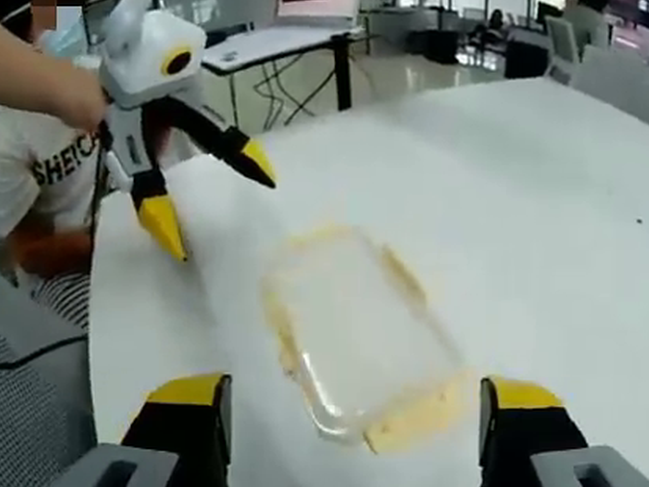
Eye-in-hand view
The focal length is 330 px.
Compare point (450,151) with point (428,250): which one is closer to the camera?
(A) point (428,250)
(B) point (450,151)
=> A
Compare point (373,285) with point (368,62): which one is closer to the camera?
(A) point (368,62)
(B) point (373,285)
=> B
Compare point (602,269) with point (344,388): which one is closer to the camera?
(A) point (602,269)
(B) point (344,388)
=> B
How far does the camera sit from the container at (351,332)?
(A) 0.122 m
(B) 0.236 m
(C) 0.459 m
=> B
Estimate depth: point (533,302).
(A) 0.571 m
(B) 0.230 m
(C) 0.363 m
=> B
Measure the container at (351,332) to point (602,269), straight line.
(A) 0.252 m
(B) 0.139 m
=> A
